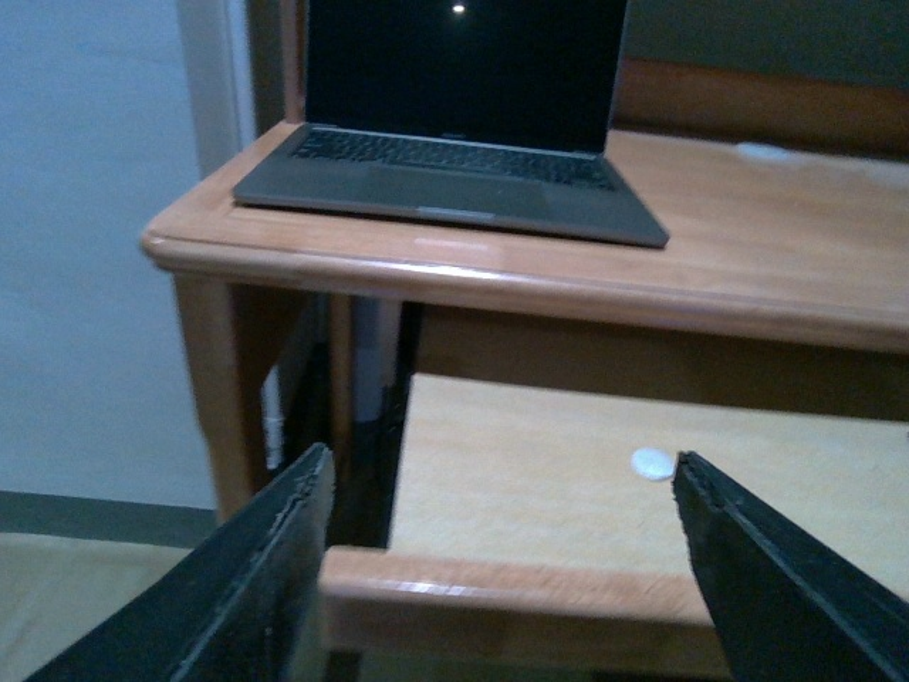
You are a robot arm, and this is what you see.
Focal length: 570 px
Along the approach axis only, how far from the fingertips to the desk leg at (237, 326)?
26.0cm along the approach axis.
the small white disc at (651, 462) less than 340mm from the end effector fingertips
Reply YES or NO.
YES
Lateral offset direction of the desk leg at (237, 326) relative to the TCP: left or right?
Looks like left.
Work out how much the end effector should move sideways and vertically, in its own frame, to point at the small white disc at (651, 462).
Go 10.5cm right and 15.1cm down.
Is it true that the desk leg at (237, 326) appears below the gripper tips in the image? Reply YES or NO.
NO.
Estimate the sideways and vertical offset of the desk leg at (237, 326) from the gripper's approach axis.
Shift 15.4cm left and 10.7cm down.
